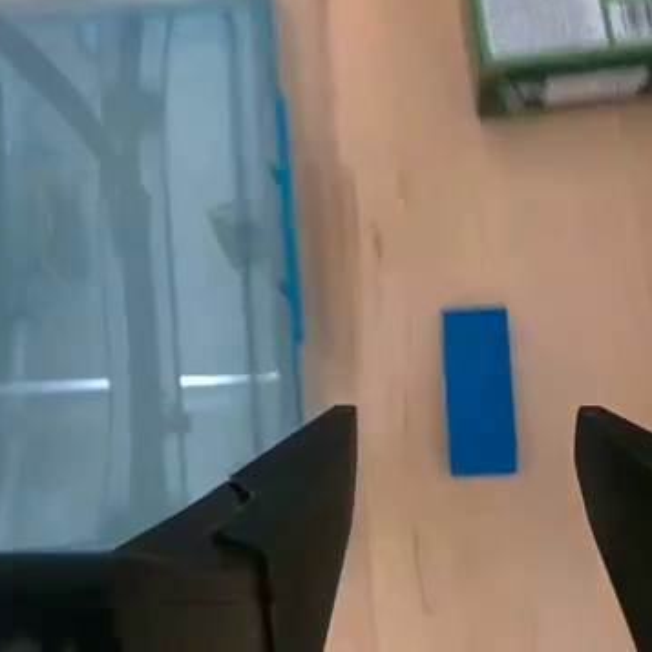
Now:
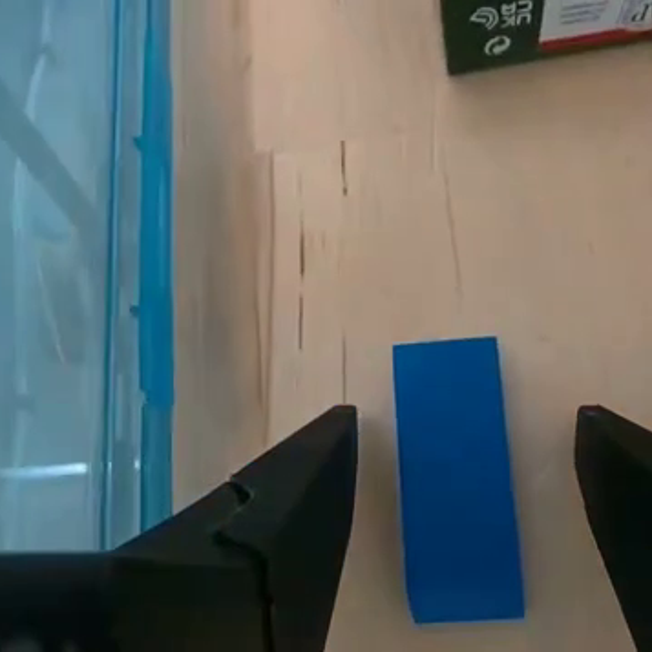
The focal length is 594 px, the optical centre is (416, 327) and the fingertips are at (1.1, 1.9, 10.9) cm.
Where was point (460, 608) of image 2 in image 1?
[482, 466]
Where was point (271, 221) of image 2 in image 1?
[354, 220]
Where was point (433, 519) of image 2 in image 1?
[466, 415]
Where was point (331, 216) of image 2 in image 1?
[395, 217]
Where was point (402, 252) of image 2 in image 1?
[444, 244]
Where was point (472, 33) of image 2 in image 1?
[500, 99]
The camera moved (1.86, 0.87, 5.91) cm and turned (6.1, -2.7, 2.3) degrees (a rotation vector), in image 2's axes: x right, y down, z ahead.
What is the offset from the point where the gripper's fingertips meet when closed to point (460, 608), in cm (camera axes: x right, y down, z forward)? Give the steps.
In image 1: (482, 466)
Lens distortion: small
Without the rotation = (482, 466) rotated by (-6.1, 2.7, -2.3) degrees = (520, 532)
Shift in y = 532 - 608 = -76 px
Pixels from centre = 532 - 327 = 205 px
Depth = (focal length * move down - pixels from centre * move ahead) / shift = (594 * 0.87 - 205 * 5.91) / (-76) = (516.78 - 1211.55) / (-76) = -694.77 / (-76) = 9.1 cm
Right of the camera = (x - centre x) * depth / focal length = (460 - 416) * 9.1 / 594 = 0.7 cm
Down from the camera = (y - centre y) * depth / focal length = (608 - 327) * 9.1 / 594 = 4.3 cm
From the fingertips = (right, down, depth) - fingertips = (0.7, 4.3, 9.1) - (1.1, 1.9, 10.9) = (-0.4, 2.4, -1.8) cm
Would closing now pinch that exact spot? maybe
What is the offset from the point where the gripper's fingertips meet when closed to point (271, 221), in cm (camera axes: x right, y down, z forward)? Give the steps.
In image 1: (354, 220)
Lens distortion: small
Without the rotation = (354, 220) rotated by (-6.1, 2.7, -2.3) degrees = (380, 287)
Shift in x = 380 - 271 = 109 px
Pixels from centre = 380 - 416 = -36 px
Depth = (focal length * move right - pixels from centre * move ahead) / shift = (594 * 1.86 - (-36) * 5.91) / 109 = (1104.84 - (-212.76)) / 109 = 1317.6 / 109 = 12.1 cm
Right of the camera = (x - centre x) * depth / focal length = (271 - 416) * 12.1 / 594 = -3.0 cm
Down from the camera = (y - centre y) * depth / focal length = (221 - 327) * 12.1 / 594 = -2.2 cm
From the fingertips = (right, down, depth) - fingertips = (-3.0, -2.2, 12.1) - (1.1, 1.9, 10.9) = (-4.1, -4.1, 1.2) cm
Would closing now pinch that exact spot? no
